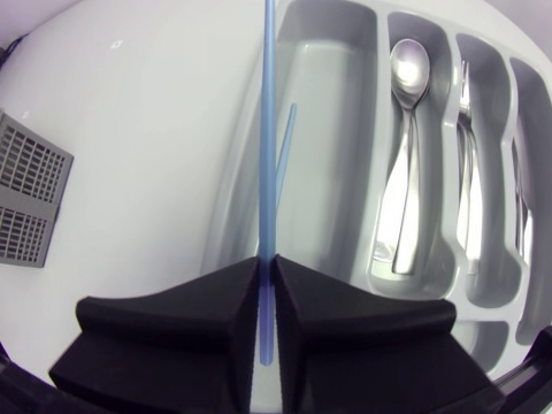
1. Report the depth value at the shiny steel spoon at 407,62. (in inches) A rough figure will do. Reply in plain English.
From where the picture was taken, the shiny steel spoon at 407,62 is about 7 inches away.
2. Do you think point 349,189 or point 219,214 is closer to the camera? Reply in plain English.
Comparing point 349,189 with point 219,214, the nearer to the camera is point 219,214.
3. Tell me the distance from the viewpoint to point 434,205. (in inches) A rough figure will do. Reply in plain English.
The depth of point 434,205 is 7 inches.
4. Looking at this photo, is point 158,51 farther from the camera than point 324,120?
yes
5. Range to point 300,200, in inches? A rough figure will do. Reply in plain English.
In camera coordinates, point 300,200 has a depth of 8 inches.
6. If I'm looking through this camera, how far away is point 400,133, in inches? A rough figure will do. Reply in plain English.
Measured from the camera, point 400,133 is 7 inches away.
